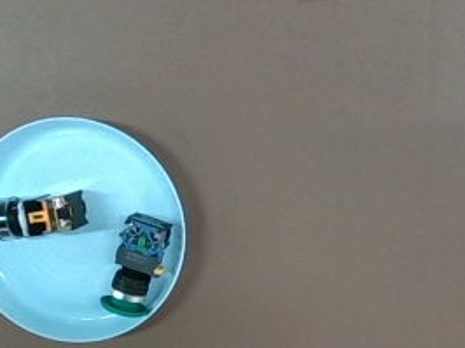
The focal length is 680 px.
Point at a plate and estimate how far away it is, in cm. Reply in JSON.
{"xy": [48, 282], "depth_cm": 56.7}
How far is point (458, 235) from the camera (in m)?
0.552
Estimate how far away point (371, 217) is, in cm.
55.2
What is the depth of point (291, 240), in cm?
55.8
